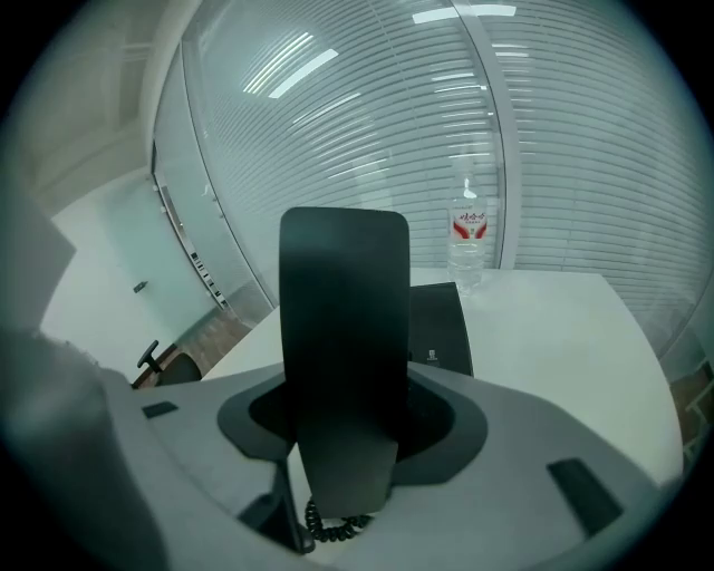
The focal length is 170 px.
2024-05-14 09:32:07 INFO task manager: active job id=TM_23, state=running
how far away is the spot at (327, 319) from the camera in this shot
2.7 in

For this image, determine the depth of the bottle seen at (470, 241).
9.0 in

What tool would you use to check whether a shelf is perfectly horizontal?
A spirit level

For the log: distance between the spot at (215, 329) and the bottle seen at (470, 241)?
110.9 in

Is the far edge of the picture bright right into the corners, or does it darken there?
It darkens to black

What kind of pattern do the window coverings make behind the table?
Thin horizontal stripes

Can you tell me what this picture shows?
A fisheye view past a gripper shows a white table with a clear bottle and a dark flat object on it, in front of glass panels with blinds.

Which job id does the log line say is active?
The active job id is TM_23.

